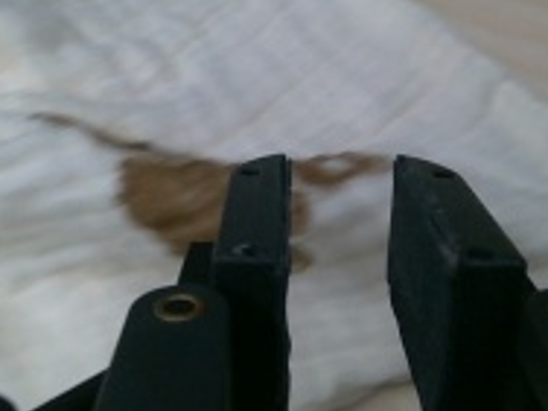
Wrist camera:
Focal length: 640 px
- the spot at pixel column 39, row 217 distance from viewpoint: 6.7 inches
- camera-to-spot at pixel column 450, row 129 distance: 6.9 inches
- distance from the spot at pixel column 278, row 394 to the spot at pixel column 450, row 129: 4.6 inches
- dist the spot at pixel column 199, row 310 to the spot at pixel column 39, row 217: 4.5 inches
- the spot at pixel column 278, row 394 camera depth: 3.0 inches
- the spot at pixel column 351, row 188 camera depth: 6.7 inches
